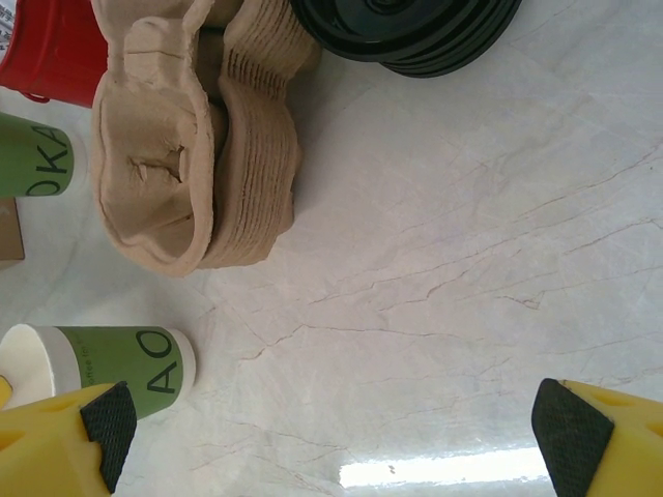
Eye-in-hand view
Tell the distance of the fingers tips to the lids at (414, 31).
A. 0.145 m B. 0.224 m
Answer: A
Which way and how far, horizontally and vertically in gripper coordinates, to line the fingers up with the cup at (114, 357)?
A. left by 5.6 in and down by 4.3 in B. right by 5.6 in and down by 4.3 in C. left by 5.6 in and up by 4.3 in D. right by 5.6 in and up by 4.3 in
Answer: A
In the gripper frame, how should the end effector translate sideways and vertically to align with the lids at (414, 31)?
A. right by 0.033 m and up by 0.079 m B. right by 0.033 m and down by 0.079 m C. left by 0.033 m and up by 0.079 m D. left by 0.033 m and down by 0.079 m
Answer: A
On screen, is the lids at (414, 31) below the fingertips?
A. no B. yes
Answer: A
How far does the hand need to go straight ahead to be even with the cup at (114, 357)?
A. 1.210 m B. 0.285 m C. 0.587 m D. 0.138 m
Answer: D
